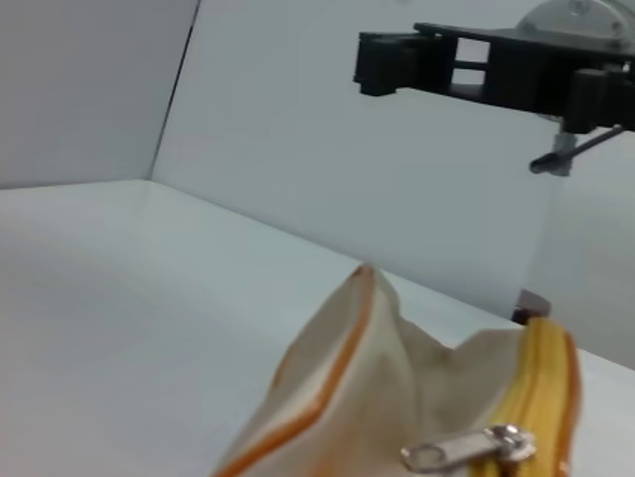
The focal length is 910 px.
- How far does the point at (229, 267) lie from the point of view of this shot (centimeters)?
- roughly 75.6 cm
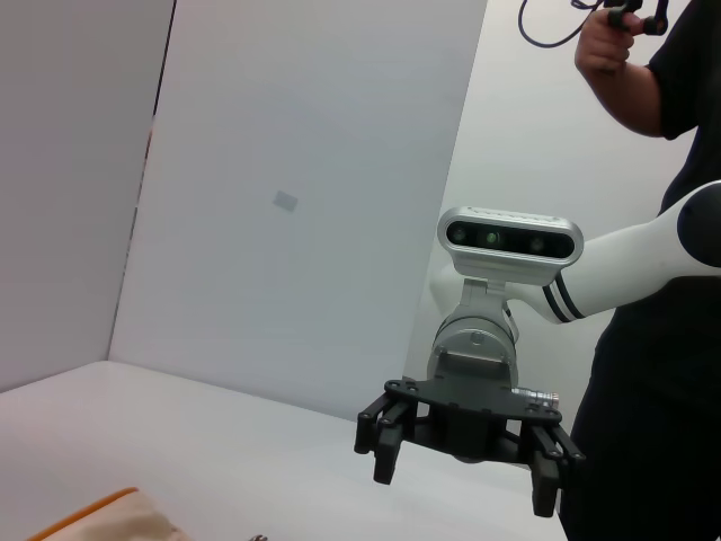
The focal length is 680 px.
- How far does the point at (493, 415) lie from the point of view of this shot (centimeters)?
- roughly 37.3 cm
